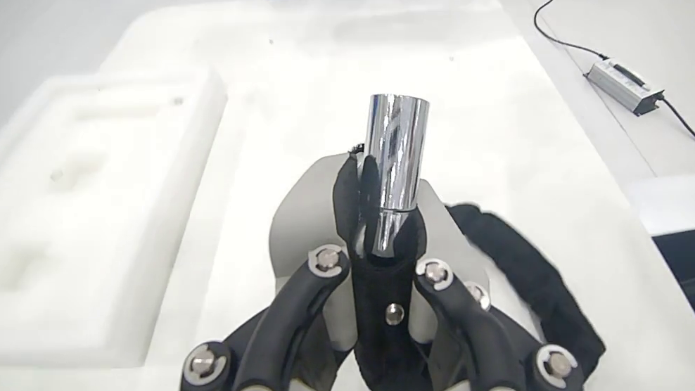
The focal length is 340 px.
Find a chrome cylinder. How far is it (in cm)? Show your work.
Pixel: (395, 130)
Opposite edges: (380, 255), (400, 96)
Size in the image = √((400 - 380)² + (255 - 96)²) = 160 px
Real size ≈ 5.1 cm
Depth = focal length × real size / size in the image = 340 × 5.1 / 160 = 10.8 cm
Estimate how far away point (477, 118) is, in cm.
37.5
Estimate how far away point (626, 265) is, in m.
0.266
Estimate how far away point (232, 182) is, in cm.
32.3
